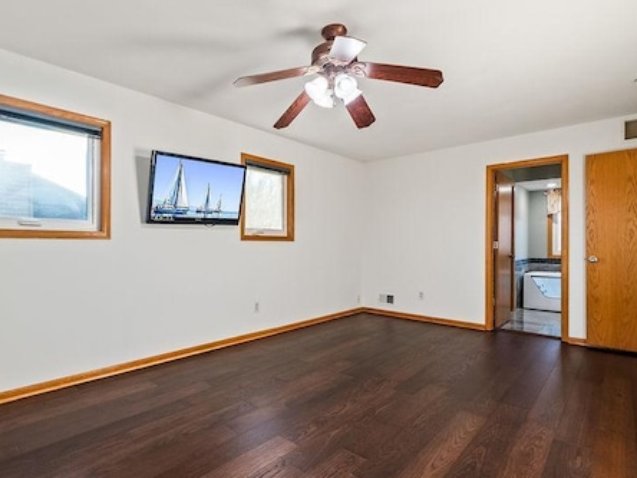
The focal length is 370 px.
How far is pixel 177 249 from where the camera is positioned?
3.41 metres

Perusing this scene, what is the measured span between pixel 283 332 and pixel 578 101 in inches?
150

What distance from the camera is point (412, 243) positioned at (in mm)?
5554

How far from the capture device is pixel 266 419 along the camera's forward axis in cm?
224

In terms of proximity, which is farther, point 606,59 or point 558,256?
point 558,256

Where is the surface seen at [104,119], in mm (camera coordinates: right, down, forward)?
(-1787, -984, 2901)

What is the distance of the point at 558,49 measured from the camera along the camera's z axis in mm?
2672

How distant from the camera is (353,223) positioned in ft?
19.3

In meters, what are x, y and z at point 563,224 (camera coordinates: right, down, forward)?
(2.71, -0.15, 4.41)

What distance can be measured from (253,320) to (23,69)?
307cm

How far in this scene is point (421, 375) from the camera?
10.3 feet

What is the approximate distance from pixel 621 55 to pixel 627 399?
2416mm

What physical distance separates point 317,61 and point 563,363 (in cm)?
341

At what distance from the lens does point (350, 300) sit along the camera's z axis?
227 inches

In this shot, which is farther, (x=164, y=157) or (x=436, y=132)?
(x=436, y=132)

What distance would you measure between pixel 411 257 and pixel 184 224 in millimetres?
3415

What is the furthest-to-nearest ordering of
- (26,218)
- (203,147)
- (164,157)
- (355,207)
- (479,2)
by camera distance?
(355,207) → (203,147) → (164,157) → (26,218) → (479,2)

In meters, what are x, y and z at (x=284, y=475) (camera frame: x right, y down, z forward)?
(-0.17, 1.12, 1.71)

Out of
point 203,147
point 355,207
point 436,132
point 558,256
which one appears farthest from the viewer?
point 558,256

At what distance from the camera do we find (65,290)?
8.69 feet

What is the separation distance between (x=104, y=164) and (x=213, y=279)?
4.89 ft

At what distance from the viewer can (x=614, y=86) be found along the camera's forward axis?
11.0 feet

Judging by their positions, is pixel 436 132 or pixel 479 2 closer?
pixel 479 2
